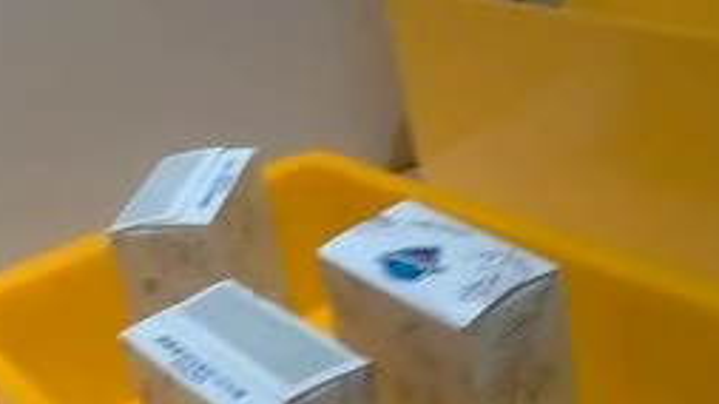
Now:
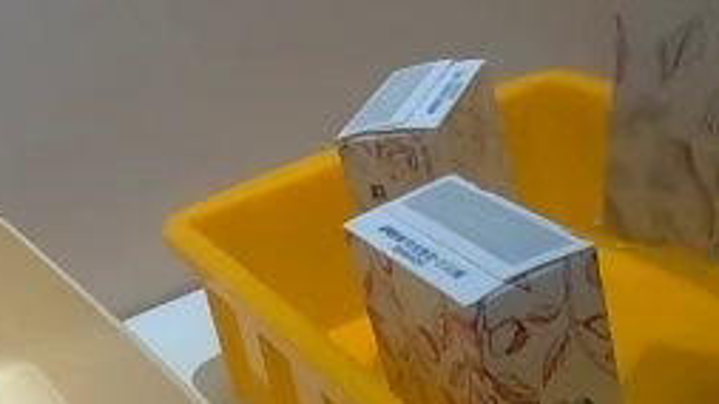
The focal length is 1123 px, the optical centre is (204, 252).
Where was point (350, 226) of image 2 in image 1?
[128, 335]
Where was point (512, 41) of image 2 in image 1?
[276, 114]
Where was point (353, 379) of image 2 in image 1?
out of view
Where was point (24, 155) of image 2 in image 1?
out of view
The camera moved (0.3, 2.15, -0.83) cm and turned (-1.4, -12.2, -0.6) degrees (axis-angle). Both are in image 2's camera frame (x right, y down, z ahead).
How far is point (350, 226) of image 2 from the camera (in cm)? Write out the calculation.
In image 1: (128, 335)
Lens distortion: small
Without the rotation = (128, 335) rotated by (1.4, 12.2, 0.6) degrees = (368, 308)
Shift in y = 308 - 226 = 82 px
Pixels from centre = 308 - 252 = 56 px
Depth = (focal length · move down - pixels from centre · move ahead) / shift = (1123 · 2.15 - 56 · (-0.83)) / 82 = (2414.45 - (-46.48)) / 82 = 2460.93 / 82 = 30.0 cm
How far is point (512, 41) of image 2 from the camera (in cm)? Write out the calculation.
In image 1: (276, 114)
Lens distortion: small
Without the rotation = (276, 114) rotated by (1.4, 12.2, 0.6) degrees = (526, 82)
Shift in y = 82 - 41 = 41 px
Pixels from centre = 82 - 252 = -170 px
Depth = (focal length · move down - pixels from centre · move ahead) / shift = (1123 · 2.15 - (-170) · (-0.83)) / 41 = (2414.45 - 141.1) / 41 = 2273.35 / 41 = 55.4 cm
